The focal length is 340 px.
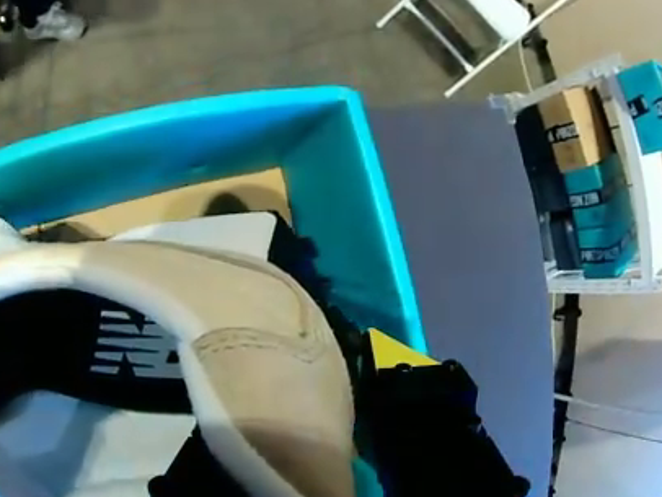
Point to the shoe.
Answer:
(124, 344)

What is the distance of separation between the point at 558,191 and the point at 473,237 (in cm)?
105.4

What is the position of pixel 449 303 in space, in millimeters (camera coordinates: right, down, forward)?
(122, 60, 340)

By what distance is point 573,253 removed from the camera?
111.4cm

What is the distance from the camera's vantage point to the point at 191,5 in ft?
3.082

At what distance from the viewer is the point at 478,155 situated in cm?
36.3

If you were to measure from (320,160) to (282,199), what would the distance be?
8.8 cm

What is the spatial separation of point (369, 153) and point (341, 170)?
0.077ft

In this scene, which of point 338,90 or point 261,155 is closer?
point 338,90

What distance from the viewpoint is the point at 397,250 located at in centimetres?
15.5

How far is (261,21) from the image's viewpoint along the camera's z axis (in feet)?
3.399

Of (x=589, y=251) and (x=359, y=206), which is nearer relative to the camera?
(x=359, y=206)

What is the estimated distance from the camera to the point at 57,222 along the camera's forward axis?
207 mm

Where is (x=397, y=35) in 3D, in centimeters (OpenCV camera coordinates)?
(28.5, -91.6, 125.7)

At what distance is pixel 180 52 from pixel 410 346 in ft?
3.825

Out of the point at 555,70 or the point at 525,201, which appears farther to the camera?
the point at 555,70

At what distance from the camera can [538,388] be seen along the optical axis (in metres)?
0.402

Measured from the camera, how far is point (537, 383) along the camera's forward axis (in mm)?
399
